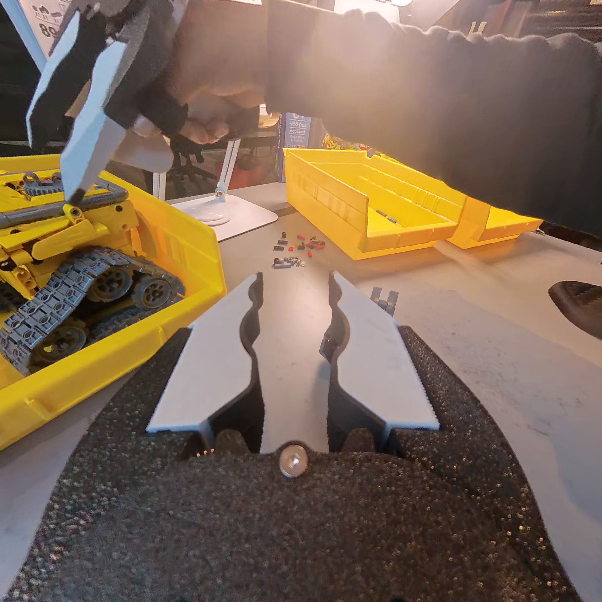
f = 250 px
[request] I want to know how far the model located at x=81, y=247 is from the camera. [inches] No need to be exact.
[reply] About 8 inches.
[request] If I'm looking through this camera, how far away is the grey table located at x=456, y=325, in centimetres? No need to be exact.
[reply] About 31 centimetres.
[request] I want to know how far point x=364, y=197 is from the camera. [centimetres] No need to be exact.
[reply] About 33 centimetres.
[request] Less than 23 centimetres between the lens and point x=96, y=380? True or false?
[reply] True.
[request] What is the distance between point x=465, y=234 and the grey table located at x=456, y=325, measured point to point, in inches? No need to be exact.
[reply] About 10 inches.
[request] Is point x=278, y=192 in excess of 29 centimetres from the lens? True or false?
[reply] True.
